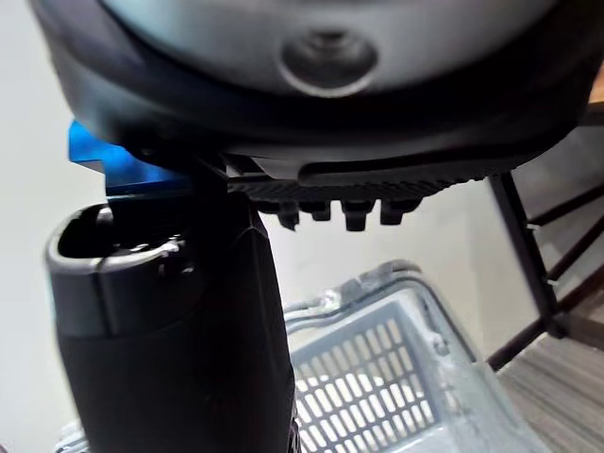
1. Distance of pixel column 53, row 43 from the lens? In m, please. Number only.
0.044
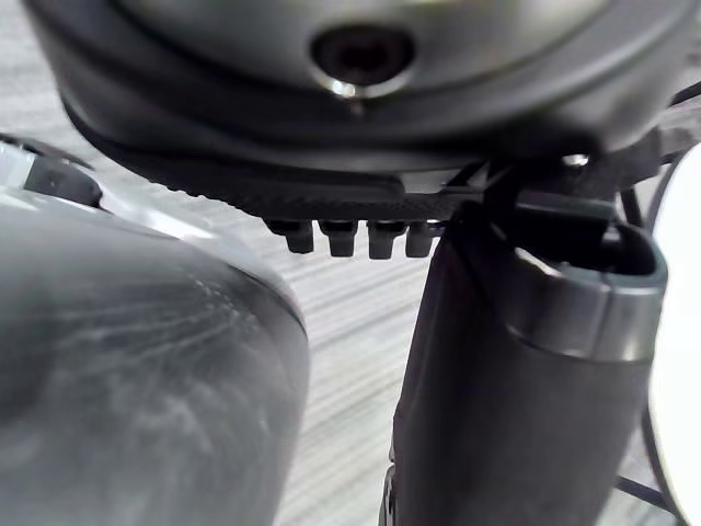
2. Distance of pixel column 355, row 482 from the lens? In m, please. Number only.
0.689
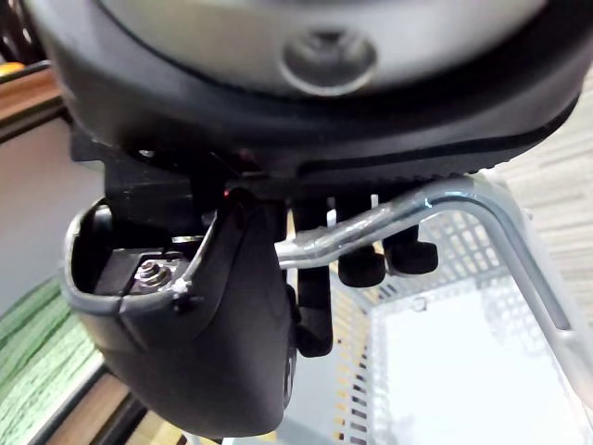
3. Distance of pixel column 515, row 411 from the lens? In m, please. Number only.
0.268
